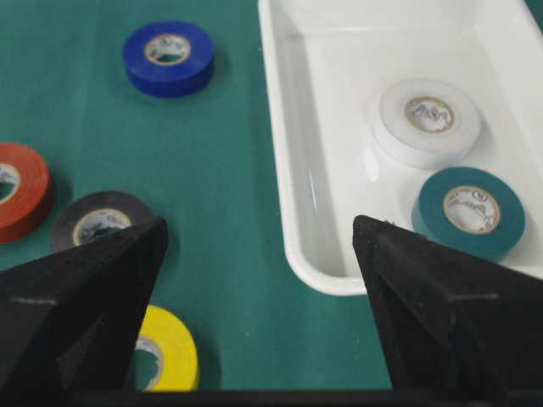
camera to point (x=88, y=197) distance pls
14.4 inches
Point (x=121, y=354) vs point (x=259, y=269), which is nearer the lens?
Point (x=121, y=354)
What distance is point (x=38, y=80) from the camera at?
17.8 inches
